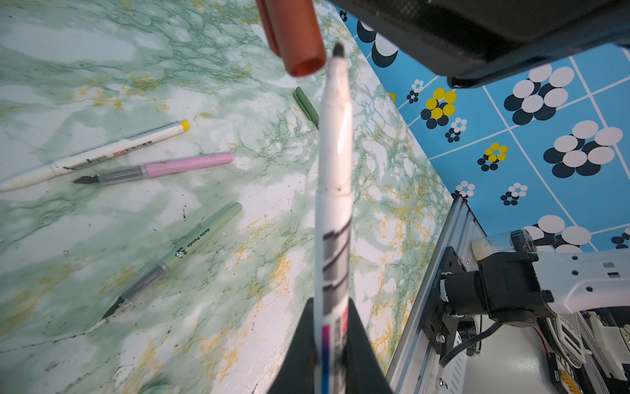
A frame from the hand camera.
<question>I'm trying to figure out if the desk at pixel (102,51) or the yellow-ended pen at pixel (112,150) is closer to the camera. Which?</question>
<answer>The yellow-ended pen.</answer>
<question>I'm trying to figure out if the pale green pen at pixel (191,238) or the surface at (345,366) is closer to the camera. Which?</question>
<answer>The surface at (345,366).</answer>
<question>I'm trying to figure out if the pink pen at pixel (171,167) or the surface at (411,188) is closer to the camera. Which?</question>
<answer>The pink pen at pixel (171,167).</answer>
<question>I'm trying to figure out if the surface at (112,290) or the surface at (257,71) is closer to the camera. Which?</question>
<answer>The surface at (112,290).</answer>
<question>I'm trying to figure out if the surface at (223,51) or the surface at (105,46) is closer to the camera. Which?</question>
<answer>The surface at (105,46).</answer>
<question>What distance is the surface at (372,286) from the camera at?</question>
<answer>~31.0 centimetres.</answer>
